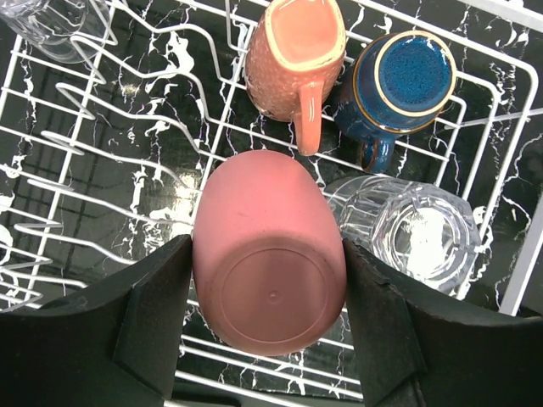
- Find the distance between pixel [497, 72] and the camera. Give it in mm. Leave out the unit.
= 300
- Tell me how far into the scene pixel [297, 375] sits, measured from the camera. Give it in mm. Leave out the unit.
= 309
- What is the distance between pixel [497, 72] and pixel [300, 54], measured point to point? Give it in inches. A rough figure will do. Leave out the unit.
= 9
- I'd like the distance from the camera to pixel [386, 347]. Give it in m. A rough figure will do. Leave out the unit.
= 0.09
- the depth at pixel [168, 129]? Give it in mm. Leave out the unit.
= 287
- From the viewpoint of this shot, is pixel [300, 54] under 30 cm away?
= Yes.
